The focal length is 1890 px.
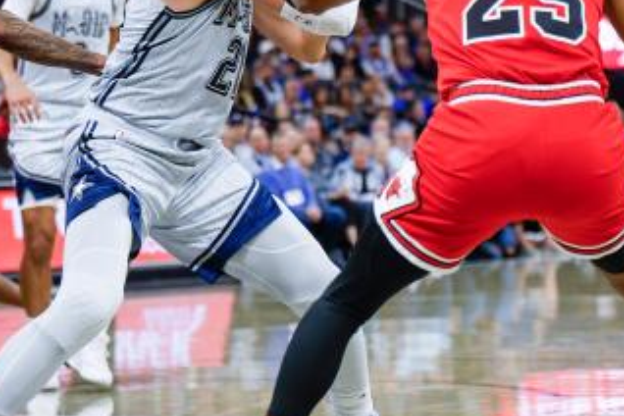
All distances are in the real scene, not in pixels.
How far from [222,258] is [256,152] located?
1201 centimetres

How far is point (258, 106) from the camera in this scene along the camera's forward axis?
69.7 ft

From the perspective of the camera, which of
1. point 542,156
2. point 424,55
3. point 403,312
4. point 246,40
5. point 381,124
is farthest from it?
point 424,55

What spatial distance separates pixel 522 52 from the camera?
552 cm

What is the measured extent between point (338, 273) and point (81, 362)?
12.6ft

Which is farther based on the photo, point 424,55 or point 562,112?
point 424,55

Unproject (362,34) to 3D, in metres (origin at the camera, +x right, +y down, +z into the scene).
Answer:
(0.68, -2.36, 25.66)

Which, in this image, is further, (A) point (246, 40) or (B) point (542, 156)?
(A) point (246, 40)

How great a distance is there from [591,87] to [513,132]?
0.33m

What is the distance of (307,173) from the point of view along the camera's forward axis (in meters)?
19.0

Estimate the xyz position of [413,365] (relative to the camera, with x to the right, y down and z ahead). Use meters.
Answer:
(0.54, 0.85, 10.27)

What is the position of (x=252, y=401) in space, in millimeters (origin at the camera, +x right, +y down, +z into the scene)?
(-280, 903, 8852)

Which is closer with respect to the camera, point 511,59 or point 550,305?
point 511,59

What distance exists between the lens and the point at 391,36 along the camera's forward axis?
84.8ft

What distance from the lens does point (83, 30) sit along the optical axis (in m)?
10.2

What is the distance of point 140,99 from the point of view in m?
6.41

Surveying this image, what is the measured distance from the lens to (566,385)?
30.3 feet

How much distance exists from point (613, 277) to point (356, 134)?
47.9 ft

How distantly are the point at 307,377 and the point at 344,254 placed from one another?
13952 mm

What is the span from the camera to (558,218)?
18.3 feet

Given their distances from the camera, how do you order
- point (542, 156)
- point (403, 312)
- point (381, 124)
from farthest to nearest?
point (381, 124)
point (403, 312)
point (542, 156)

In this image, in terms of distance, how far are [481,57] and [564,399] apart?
11.4ft

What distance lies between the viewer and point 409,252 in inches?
219
